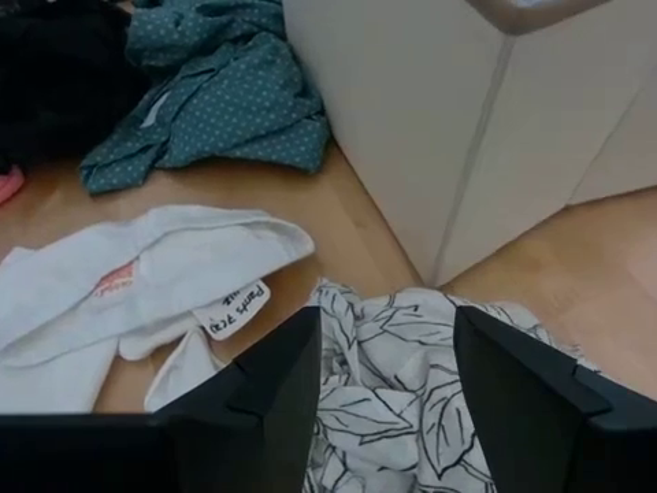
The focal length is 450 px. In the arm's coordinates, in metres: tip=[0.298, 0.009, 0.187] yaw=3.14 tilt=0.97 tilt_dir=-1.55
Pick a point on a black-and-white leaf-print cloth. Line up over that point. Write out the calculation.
Black-and-white leaf-print cloth: pixel (394, 444)
Going straight down, the gripper lands at: (373, 447)
Gap right in the image ≈ 0.011 m
Gap up in the image ≈ 0.001 m
Image right, in the arm's axes = (cos(yaw), sin(yaw)) = (cos(3.14), sin(3.14)) = (-1.000, 0.002)
Image up, in the arm's axes = (-sin(yaw), cos(yaw)) = (-0.002, -1.000)
Move = gap right × image right + gap up × image up = 0.011 × (-1.000, 0.002) + 0.001 × (-0.002, -1.000) = (-0.011, -0.001) m
Goal = tip + move = (0.298, 0.009) + (-0.011, -0.001) = (0.287, 0.008) m
Distance to move = √((-0.011)² + (-0.001)²) = 0.011 m
Lined up to begin with (within 0.02 m)? 0.011 < 0.02, so yes
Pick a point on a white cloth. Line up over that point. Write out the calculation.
White cloth: pixel (112, 282)
Going straight down, the gripper lands at: (373, 447)
Gap right in the image ≈ -0.181 m
Gap up in the image ≈ 0.114 m
Image right, in the arm's axes = (cos(yaw), sin(yaw)) = (cos(3.14), sin(3.14)) = (-1.000, 0.002)
Image up, in the arm's axes = (-sin(yaw), cos(yaw)) = (-0.002, -1.000)
Move = gap right × image right + gap up × image up = -0.181 × (-1.000, 0.002) + 0.114 × (-0.002, -1.000) = (0.181, -0.114) m
Goal = tip + move = (0.298, 0.009) + (0.181, -0.114) = (0.479, -0.105) m
Distance to move = √(0.181² + (-0.114)²) = 0.214 m
Lined up to begin with (within 0.02 m)? 0.214 ≥ 0.02, so no
